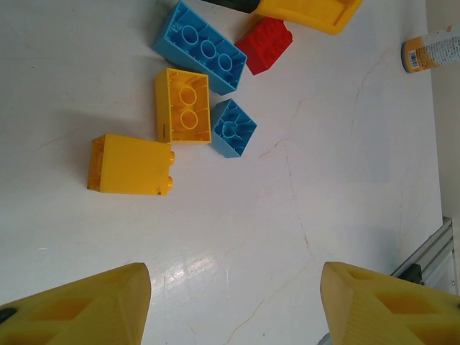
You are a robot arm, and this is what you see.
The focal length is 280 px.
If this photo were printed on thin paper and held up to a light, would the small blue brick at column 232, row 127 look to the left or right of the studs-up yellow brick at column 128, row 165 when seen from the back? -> Left
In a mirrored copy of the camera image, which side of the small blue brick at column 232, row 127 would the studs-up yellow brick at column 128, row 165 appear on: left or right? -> Right
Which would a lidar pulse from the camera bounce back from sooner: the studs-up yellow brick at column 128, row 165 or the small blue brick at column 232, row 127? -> The studs-up yellow brick
